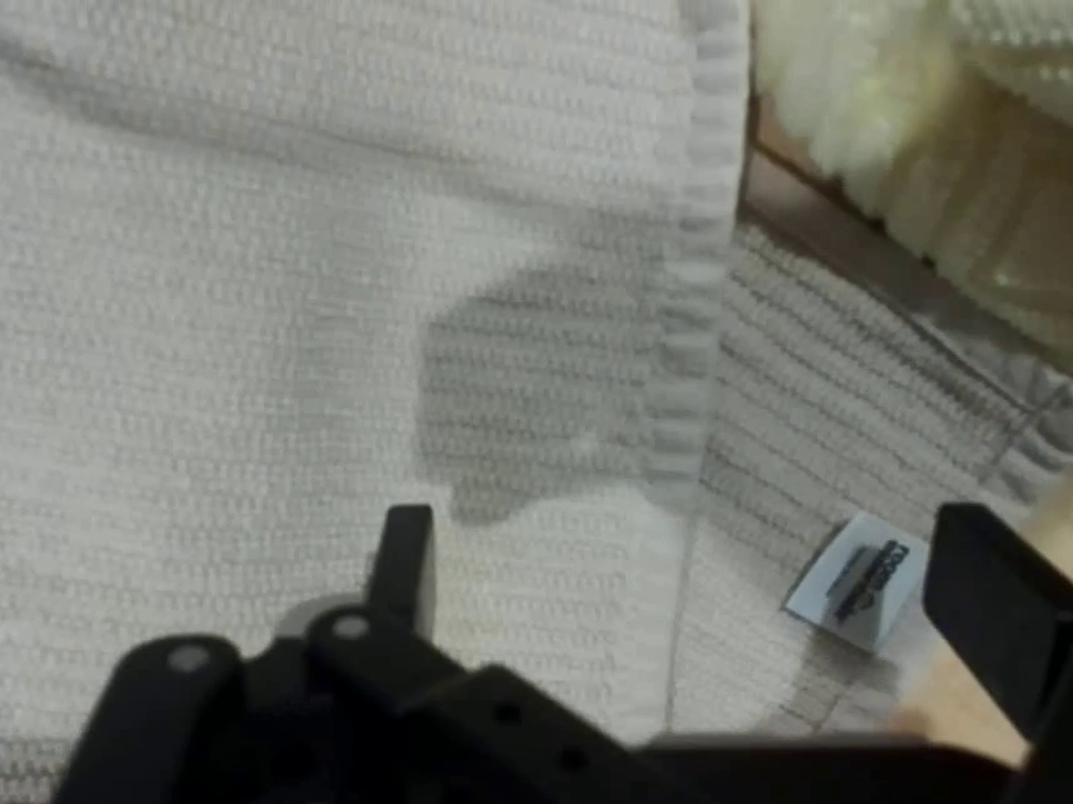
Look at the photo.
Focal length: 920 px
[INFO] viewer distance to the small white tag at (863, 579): 19 cm.
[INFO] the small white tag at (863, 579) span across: 2 cm.
